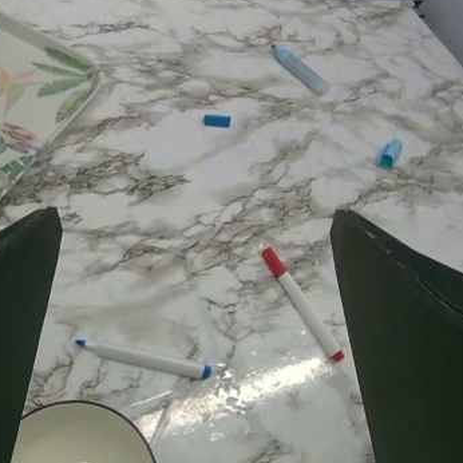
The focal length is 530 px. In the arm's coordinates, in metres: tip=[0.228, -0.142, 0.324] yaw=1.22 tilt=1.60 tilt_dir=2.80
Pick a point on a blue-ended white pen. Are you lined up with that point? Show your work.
Blue-ended white pen: pixel (122, 353)
Where the gripper would land if lowered vertically: (93, 446)
Offset right in the image ~ 0.015 m
Offset up in the image ~ 0.077 m
Image right, in the arm's axes = (cos(yaw), sin(yaw)) = (cos(1.22), sin(1.22)) = (0.344, 0.939)
Image up, in the arm's axes = (-sin(yaw), cos(yaw)) = (-0.939, 0.344)
Move = offset right * image right + offset up * image up = 0.015 * (0.344, 0.939) + 0.077 * (-0.939, 0.344) = (-0.067, 0.041) m
Target = tip + move = (0.228, -0.142) + (-0.067, 0.041) = (0.161, -0.101) m
Length of the move = sqrt((-0.067)**2 + 0.041**2) = 0.079 m
Lined up (within 0.02 m)? 0.079 >= 0.02, so no
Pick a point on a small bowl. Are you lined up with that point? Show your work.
Small bowl: pixel (76, 436)
Where the gripper would land if lowered vertically: (93, 446)
Offset right in the image ~ -0.012 m
Offset up in the image ~ 0.005 m
Image right, in the arm's axes = (cos(yaw), sin(yaw)) = (cos(1.22), sin(1.22)) = (0.344, 0.939)
Image up, in the arm's axes = (-sin(yaw), cos(yaw)) = (-0.939, 0.344)
Move = offset right * image right + offset up * image up = -0.012 * (0.344, 0.939) + 0.005 * (-0.939, 0.344) = (-0.009, -0.010) m
Target = tip + move = (0.228, -0.142) + (-0.009, -0.010) = (0.219, -0.152) m
Length of the move = sqrt((-0.009)**2 + (-0.010)**2) = 0.013 m
Lined up (within 0.02 m)? 0.013 < 0.02, so yes
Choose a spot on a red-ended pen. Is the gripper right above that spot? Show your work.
Red-ended pen: pixel (270, 256)
Where the gripper would land if lowered vertically: (93, 446)
Offset right in the image ~ 0.148 m
Offset up in the image ~ 0.188 m
Image right, in the arm's axes = (cos(yaw), sin(yaw)) = (cos(1.22), sin(1.22)) = (0.344, 0.939)
Image up, in the arm's axes = (-sin(yaw), cos(yaw)) = (-0.939, 0.344)
Move = offset right * image right + offset up * image up = 0.148 * (0.344, 0.939) + 0.188 * (-0.939, 0.344) = (-0.126, 0.204) m
Target = tip + move = (0.228, -0.142) + (-0.126, 0.204) = (0.102, 0.062) m
Length of the move = sqrt((-0.126)**2 + 0.204**2) = 0.240 m
Lined up (within 0.02 m)? 0.240 >= 0.02, so no
